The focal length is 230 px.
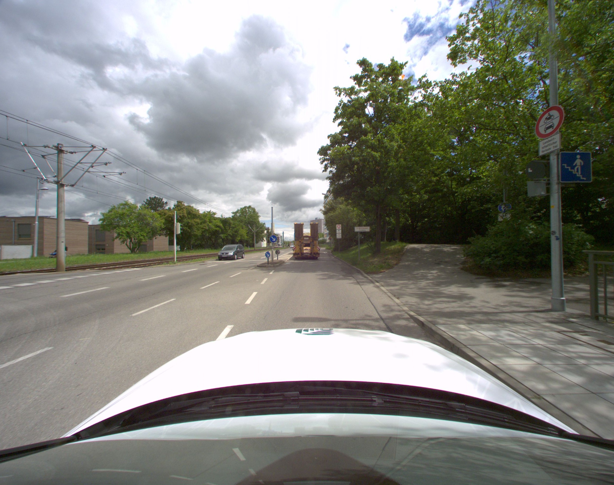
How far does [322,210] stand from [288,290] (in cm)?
2863

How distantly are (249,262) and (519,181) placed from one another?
16.9m

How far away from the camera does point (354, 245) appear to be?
32.0 m

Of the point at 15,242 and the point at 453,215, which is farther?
the point at 15,242

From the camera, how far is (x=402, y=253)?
15.0m

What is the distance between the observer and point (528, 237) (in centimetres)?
815

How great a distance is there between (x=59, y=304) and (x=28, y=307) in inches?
23.1

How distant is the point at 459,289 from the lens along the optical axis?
22.7 feet

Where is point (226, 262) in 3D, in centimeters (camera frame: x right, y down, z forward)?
(-718, 181, 1953)

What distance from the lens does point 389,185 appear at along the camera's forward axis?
13.2 metres

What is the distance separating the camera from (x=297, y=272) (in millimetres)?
12078

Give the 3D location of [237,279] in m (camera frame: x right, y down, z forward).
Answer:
(-3.15, 1.63, 9.84)

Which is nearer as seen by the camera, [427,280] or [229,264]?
[427,280]

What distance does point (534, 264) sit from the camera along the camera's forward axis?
8297mm

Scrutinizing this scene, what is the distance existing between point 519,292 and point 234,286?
28.3 ft

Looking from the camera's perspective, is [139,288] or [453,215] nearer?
[139,288]

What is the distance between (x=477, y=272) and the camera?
9.26 metres

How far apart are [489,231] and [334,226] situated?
76.9 feet

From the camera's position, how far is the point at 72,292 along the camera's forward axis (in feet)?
25.4

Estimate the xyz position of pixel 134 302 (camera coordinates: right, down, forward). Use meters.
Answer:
(-4.82, 1.65, 6.26)

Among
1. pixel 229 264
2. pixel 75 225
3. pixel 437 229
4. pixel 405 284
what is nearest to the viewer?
pixel 405 284

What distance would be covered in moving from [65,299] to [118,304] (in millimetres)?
2214

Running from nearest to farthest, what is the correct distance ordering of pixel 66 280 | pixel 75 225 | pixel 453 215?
pixel 66 280, pixel 453 215, pixel 75 225
